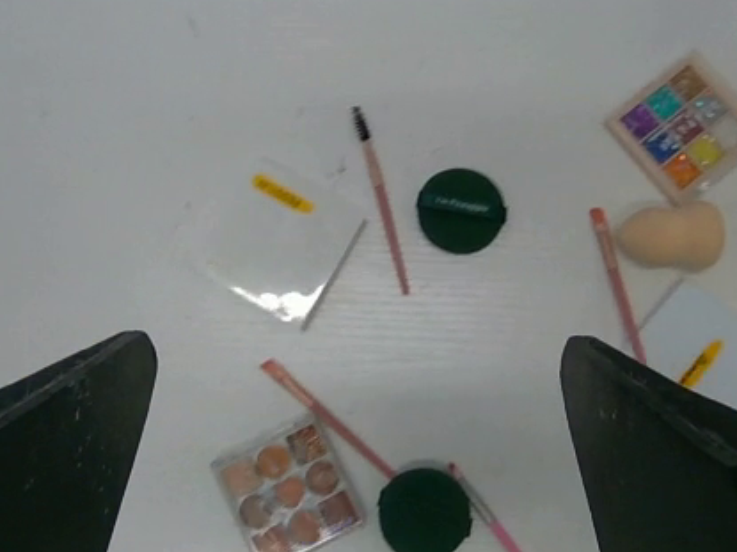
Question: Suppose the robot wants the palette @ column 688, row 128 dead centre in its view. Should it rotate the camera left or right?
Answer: right

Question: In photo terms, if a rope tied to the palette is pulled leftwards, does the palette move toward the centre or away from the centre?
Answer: toward the centre

